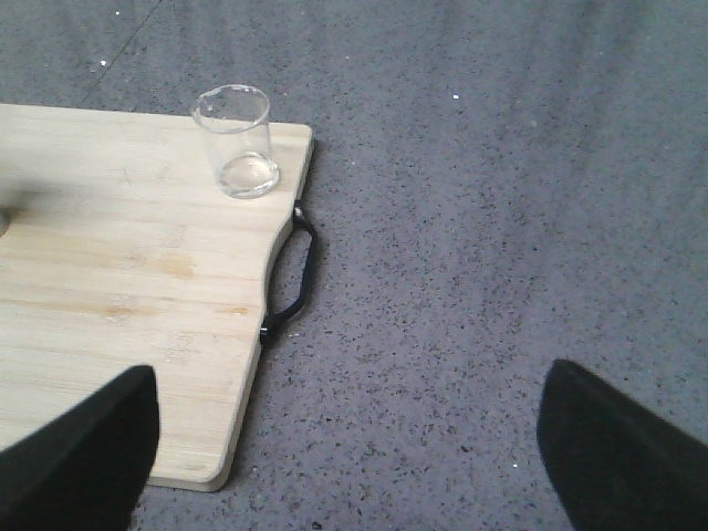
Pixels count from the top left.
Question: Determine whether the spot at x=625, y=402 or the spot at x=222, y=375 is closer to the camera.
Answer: The spot at x=625, y=402.

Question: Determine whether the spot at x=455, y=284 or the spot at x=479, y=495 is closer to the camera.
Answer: The spot at x=479, y=495.

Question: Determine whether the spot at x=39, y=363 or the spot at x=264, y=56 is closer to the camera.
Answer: The spot at x=39, y=363.

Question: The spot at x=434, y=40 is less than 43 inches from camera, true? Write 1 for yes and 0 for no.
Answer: 1

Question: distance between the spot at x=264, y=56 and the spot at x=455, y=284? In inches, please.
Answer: 12.5 inches.

